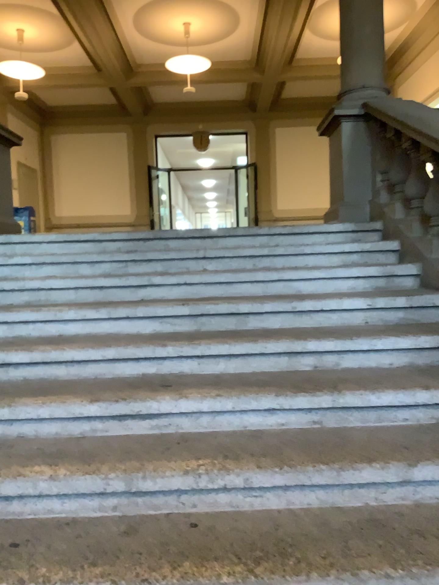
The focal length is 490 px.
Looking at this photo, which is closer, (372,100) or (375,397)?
(375,397)

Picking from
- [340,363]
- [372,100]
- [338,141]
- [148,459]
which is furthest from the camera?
[338,141]

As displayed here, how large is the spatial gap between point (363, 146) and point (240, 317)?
209cm

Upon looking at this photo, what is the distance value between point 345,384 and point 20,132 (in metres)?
3.93

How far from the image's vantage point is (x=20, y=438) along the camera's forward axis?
188cm

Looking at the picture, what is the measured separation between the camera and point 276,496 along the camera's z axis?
5.32 ft

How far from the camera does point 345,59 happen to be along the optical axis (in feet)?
13.2

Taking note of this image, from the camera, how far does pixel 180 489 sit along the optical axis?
1610 mm

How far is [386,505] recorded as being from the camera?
1.60m

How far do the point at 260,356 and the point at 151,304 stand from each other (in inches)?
28.9

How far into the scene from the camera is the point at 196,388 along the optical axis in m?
2.03

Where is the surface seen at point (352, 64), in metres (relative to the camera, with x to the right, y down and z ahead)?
(1.08, -1.80, 3.98)

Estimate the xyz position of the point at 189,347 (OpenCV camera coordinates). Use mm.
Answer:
(-137, 291, 2332)

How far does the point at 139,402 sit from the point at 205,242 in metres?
1.73

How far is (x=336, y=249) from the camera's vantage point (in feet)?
10.4

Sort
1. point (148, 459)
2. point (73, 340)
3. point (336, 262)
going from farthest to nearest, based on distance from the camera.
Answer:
point (336, 262) > point (73, 340) > point (148, 459)

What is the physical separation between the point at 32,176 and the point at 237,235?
257 cm

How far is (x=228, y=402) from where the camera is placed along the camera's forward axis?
194cm

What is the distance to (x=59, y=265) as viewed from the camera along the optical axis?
3191mm

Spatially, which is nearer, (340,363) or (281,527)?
(281,527)

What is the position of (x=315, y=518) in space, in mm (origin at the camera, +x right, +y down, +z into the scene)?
(303, 728, 1534)

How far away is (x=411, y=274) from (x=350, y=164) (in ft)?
4.73

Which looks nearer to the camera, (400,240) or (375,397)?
(375,397)
